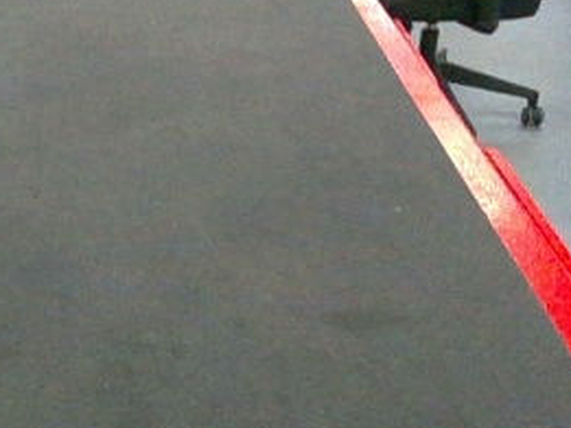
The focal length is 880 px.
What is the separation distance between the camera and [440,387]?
427 millimetres

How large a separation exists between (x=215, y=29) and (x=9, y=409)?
0.519 m

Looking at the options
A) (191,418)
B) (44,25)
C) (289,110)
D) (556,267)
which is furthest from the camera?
(44,25)

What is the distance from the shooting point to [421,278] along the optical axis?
0.502 meters

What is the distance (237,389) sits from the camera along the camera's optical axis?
0.410 metres

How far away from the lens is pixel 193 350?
431 millimetres

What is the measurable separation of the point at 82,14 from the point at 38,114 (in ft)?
0.758

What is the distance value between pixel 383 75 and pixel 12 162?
13.19 inches

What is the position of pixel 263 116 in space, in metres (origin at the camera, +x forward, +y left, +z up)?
(0.673, 0.018, 0.074)

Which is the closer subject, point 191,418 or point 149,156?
point 191,418

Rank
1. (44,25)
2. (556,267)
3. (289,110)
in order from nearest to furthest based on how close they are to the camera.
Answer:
(556,267)
(289,110)
(44,25)

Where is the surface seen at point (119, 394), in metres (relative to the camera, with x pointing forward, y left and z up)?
(0.400, 0.077, -0.083)

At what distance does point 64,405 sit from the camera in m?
0.389

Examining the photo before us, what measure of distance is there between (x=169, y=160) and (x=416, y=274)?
0.627 ft

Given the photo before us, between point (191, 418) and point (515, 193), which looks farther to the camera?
point (515, 193)

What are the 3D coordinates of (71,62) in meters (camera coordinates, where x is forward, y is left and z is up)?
(0.736, 0.184, 0.131)

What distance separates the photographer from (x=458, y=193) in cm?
59.5

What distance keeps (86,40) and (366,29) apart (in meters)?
0.267

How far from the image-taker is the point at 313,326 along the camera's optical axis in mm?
457

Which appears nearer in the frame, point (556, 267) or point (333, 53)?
point (556, 267)

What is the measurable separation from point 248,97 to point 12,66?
204mm

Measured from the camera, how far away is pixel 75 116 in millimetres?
646

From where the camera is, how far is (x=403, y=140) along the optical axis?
2.156ft
